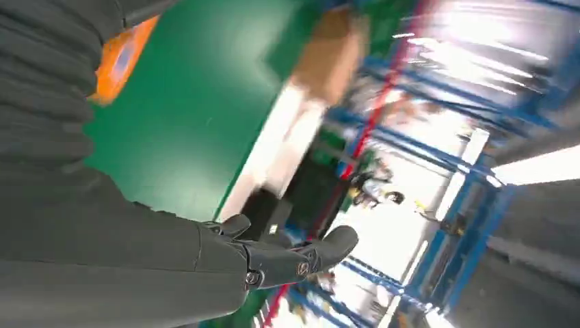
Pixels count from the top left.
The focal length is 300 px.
The camera's distance to pixel column 313, row 223 comes out to 174.5 cm.
In camera coordinates, pixel column 111, row 110 has a depth of 37.0 cm.
The direct distance between pixel column 111, row 110 and pixel column 101, row 106 works out to 1.5 cm.
Looking through the camera, pixel column 101, row 106 is about 35.5 cm away.
